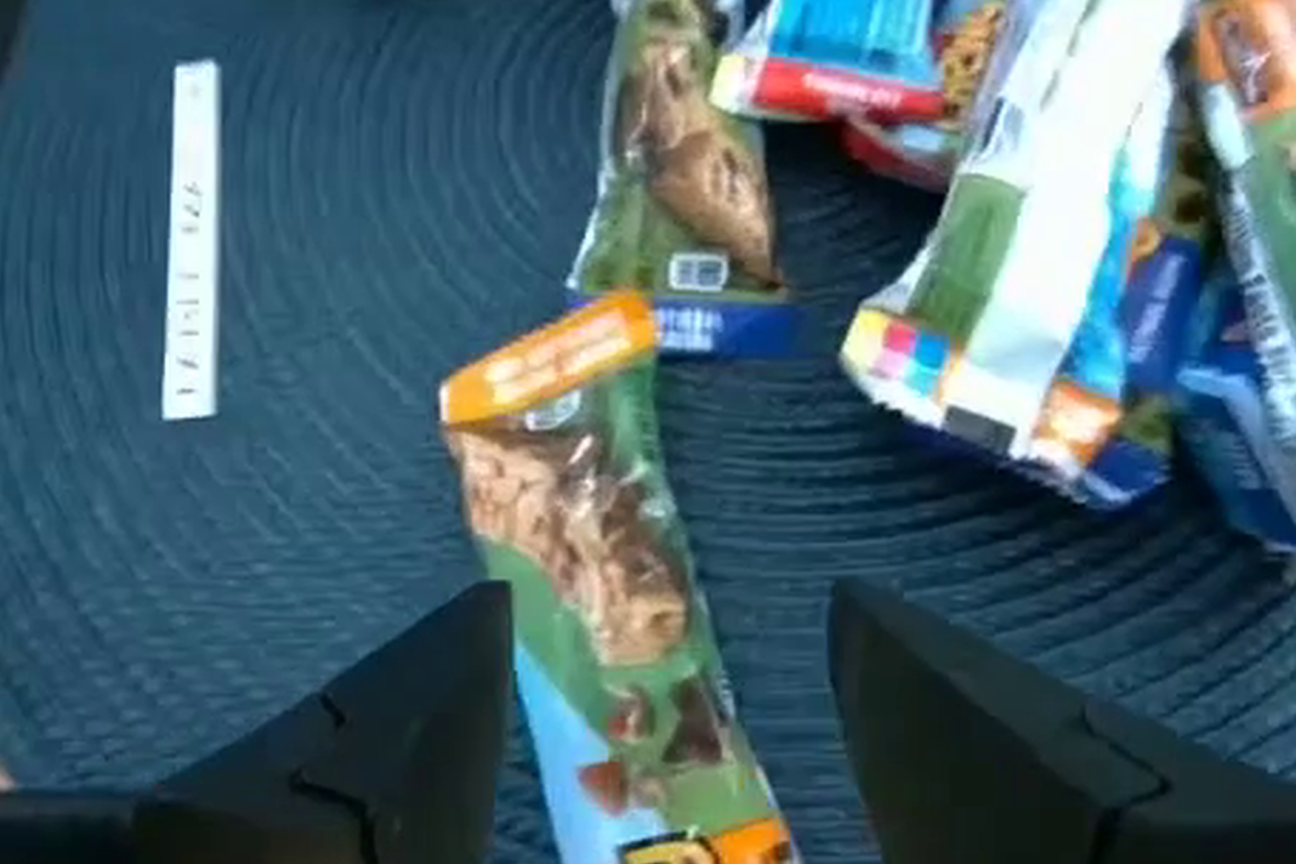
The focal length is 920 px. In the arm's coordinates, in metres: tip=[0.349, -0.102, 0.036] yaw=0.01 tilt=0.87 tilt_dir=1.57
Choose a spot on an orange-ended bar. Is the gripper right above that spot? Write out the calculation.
Orange-ended bar: at (615, 657)
Spot straight below the gripper: (665, 677)
Gap right in the image ≈ -0.007 m
Gap up in the image ≈ 0.003 m
Image right, in the arm's axes = (cos(yaw), sin(yaw)) = (cos(0.01), sin(0.01)) = (1.000, 0.010)
Image up, in the arm's axes = (-sin(yaw), cos(yaw)) = (-0.010, 1.000)
Move = gap right × image right + gap up × image up = -0.007 × (1.000, 0.010) + 0.003 × (-0.010, 1.000) = (-0.007, 0.003) m
Goal = tip + move = (0.349, -0.102) + (-0.007, 0.003) = (0.342, -0.099) m
Length of the move = √((-0.007)² + 0.003²) = 0.008 m
Lined up (within 0.02 m)? 0.008 < 0.02, so yes
